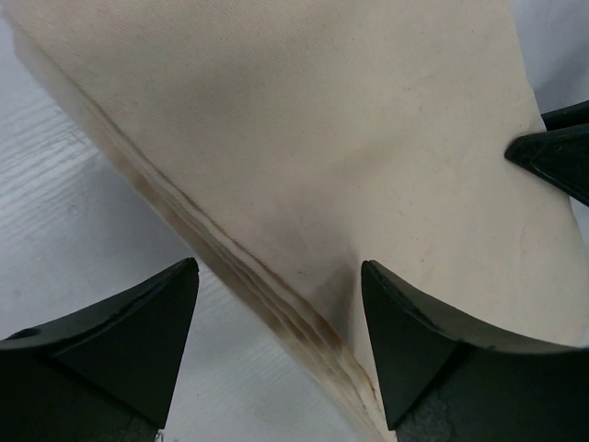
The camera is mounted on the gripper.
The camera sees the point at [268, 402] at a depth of 23 centimeters.
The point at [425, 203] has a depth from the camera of 21 centimeters.
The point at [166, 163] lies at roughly 16 centimeters from the camera.
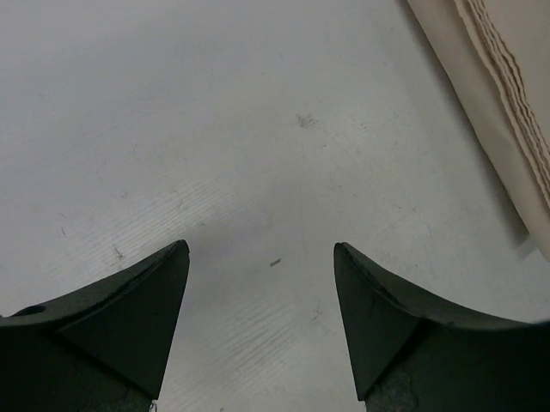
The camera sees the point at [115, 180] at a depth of 26 centimeters.
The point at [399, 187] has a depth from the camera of 32 centimeters.
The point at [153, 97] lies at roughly 27 centimeters from the camera.
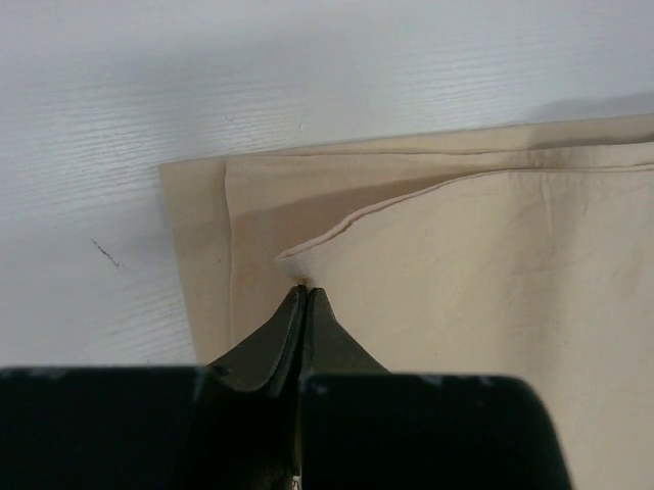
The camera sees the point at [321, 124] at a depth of 21 centimeters.
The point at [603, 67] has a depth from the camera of 26 centimeters.
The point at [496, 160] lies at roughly 24 centimeters from the camera.
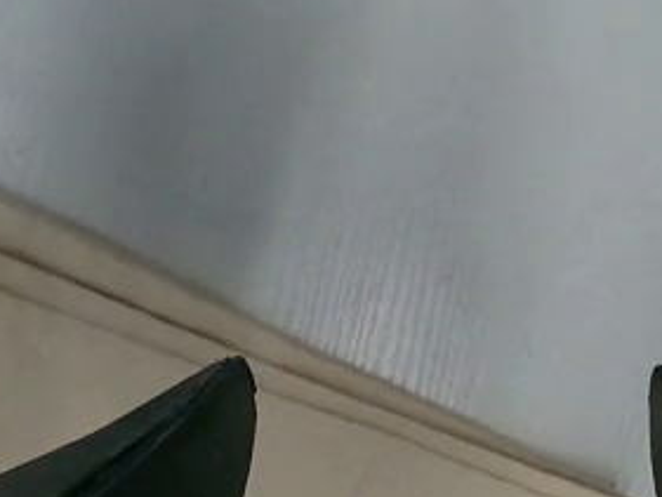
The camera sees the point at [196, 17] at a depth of 25 centimeters.
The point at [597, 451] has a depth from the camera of 29 centimeters.
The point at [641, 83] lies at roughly 29 centimeters from the camera.
